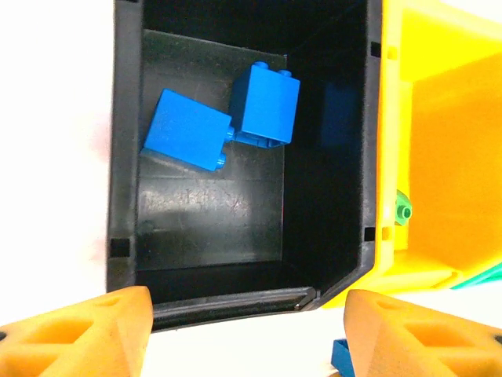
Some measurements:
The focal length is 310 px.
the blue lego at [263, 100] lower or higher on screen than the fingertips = Higher
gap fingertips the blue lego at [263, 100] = 11.9 centimetres
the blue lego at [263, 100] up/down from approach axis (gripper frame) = 4.1 centimetres up
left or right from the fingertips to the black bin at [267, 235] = Right
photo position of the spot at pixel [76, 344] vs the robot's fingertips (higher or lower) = Lower
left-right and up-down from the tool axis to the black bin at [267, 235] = 1.4 centimetres right, 4.9 centimetres down
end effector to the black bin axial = 11.0 centimetres
